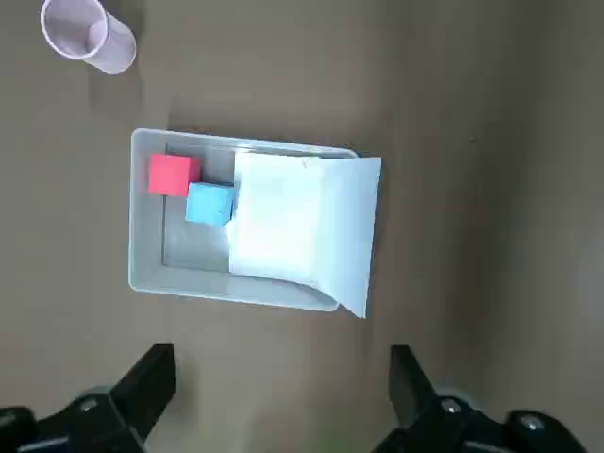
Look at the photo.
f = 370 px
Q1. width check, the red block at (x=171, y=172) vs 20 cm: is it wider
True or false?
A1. false

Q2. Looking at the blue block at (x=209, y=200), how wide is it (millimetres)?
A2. roughly 70 mm

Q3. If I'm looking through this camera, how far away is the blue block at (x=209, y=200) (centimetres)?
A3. Close to 57.0 cm.

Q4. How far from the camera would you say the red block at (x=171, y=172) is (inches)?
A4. I'd say 22.1 in.

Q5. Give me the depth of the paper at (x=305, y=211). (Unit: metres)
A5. Maybe 0.630 m.

